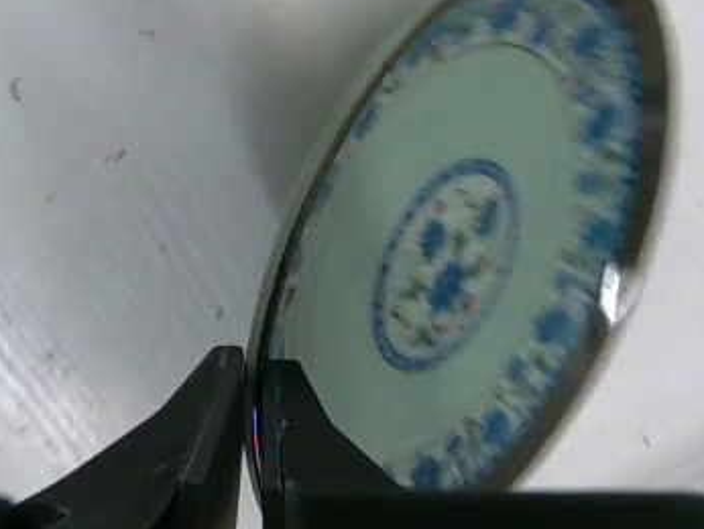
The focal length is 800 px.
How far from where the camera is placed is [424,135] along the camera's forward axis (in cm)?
18.3

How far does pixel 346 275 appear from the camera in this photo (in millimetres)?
174

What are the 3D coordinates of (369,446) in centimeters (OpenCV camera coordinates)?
(0.4, 4.6, 20.1)

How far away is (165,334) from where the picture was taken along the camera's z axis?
0.692 ft

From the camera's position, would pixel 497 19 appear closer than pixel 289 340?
No

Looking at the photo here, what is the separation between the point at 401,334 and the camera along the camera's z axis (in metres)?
0.202

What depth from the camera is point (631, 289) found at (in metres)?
0.251

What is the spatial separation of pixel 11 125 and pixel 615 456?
0.766 ft

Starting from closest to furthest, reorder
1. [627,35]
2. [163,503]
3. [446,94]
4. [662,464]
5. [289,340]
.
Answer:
[163,503] → [289,340] → [446,94] → [627,35] → [662,464]

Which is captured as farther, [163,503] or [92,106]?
[92,106]

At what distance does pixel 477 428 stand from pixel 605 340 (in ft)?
0.161

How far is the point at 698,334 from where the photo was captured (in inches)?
10.96

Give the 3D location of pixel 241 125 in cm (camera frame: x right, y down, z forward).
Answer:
(-2.7, -3.3, 19.0)

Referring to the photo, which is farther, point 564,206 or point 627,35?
point 564,206

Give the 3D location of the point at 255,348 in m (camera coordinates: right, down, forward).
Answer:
(-0.017, 0.015, 0.137)

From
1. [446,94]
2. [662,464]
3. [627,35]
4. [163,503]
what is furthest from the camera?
[662,464]

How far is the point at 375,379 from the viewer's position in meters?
0.197

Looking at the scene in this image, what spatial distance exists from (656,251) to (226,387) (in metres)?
0.172

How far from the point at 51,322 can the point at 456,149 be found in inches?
4.34

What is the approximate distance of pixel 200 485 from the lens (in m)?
0.082

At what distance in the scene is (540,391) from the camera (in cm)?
24.2

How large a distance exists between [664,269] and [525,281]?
0.175 feet

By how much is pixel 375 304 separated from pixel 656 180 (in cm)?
9.8
